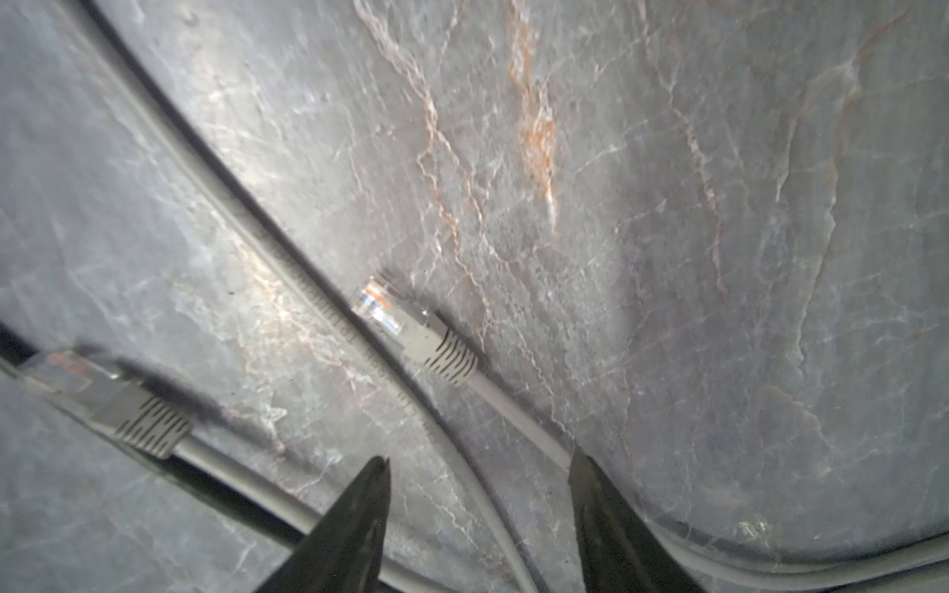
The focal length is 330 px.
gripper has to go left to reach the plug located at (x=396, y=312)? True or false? True
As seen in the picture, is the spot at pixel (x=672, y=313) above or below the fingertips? In the picture, the spot at pixel (x=672, y=313) is above the fingertips.
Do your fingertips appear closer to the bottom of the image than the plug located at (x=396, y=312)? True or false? True.
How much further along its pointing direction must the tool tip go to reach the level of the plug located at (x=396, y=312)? The plug located at (x=396, y=312) is 29 mm ahead.
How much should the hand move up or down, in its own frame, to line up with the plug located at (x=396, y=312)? Shift 33 mm up.
